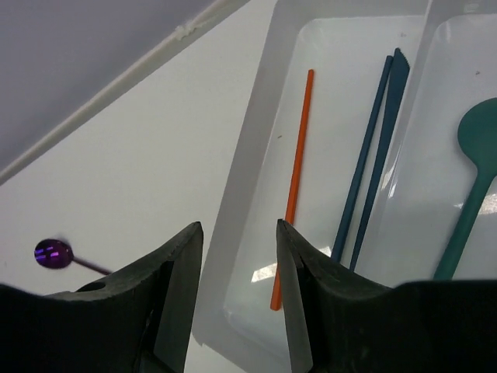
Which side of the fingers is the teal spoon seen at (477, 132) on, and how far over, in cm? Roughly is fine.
right: 14cm

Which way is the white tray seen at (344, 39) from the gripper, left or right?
right

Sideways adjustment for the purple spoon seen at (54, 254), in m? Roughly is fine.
left: 0.24m

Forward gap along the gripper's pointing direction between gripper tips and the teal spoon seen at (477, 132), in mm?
56mm

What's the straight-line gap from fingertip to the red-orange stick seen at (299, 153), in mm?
109mm

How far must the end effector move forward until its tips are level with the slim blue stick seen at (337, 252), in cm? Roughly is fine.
2cm

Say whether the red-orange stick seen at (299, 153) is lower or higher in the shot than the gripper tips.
higher

